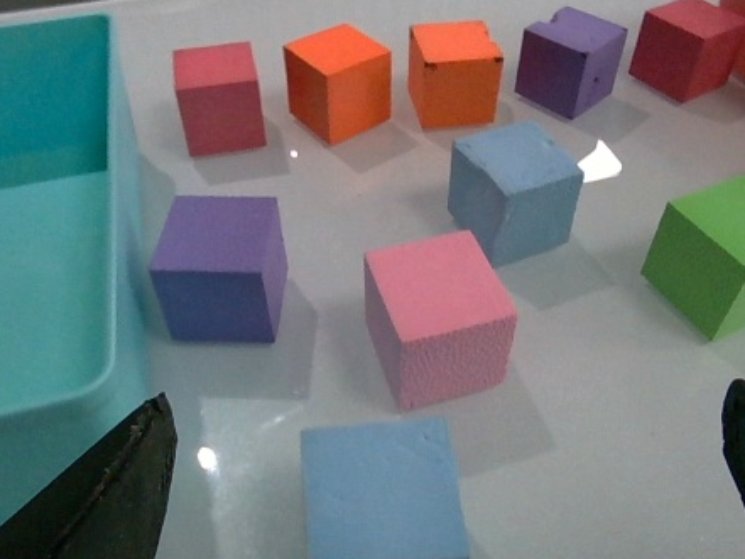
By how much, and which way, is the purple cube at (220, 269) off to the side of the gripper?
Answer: left by 8.2 centimeters
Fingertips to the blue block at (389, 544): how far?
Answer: 16.4 centimeters
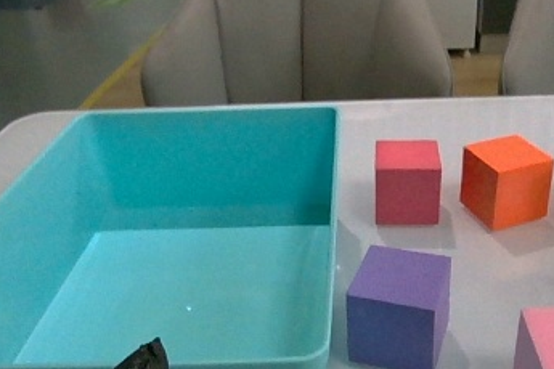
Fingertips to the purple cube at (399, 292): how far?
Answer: 31.2 centimeters
